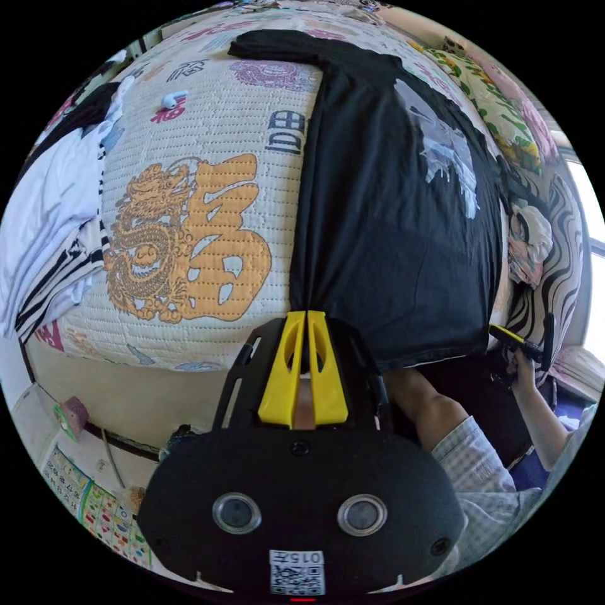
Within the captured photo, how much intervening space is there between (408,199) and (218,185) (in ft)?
0.72

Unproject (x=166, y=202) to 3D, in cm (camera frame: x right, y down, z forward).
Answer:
(-13.6, -10.2, 12.1)

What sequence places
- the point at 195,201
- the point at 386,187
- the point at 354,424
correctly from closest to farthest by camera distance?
the point at 354,424 → the point at 195,201 → the point at 386,187

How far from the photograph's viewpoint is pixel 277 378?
7.6 centimetres

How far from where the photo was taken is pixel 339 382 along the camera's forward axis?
74mm

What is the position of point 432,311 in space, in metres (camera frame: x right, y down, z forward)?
(0.186, 0.005, 0.226)

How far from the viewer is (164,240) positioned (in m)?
0.13

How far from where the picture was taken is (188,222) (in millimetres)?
132

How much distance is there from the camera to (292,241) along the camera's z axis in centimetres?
16.4

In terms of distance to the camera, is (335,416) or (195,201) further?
(195,201)

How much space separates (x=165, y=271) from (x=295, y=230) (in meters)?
0.13

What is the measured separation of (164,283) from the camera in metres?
0.13

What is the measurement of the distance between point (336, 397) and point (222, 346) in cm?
13.4

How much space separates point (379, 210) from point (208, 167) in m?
0.19

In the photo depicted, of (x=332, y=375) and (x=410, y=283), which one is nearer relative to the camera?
(x=332, y=375)

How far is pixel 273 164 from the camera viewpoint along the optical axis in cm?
14.1

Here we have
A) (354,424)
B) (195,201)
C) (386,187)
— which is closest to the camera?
(354,424)

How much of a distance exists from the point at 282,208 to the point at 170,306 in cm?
14.2

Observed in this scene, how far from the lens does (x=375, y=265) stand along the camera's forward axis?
0.19 metres

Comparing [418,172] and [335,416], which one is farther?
[418,172]

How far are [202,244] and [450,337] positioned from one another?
0.39 meters

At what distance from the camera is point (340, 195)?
16.0 centimetres

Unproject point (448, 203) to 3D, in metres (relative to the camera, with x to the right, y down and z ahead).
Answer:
(0.223, -0.165, 0.197)
